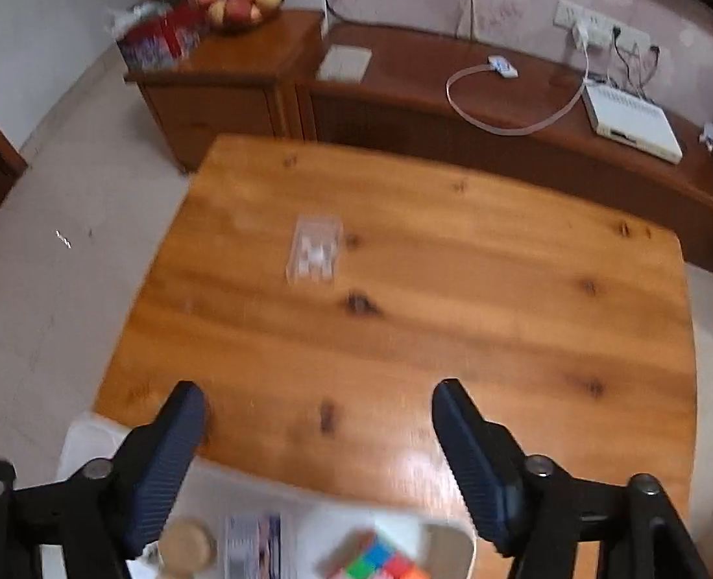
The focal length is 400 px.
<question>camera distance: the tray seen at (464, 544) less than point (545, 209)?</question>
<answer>yes</answer>
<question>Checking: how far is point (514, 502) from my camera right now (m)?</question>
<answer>0.068</answer>
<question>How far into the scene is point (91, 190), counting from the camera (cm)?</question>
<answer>127.4</answer>
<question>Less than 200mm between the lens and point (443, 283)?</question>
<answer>no</answer>
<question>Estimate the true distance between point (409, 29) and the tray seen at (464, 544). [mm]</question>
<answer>1338</answer>
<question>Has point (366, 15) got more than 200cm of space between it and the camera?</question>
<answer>no</answer>
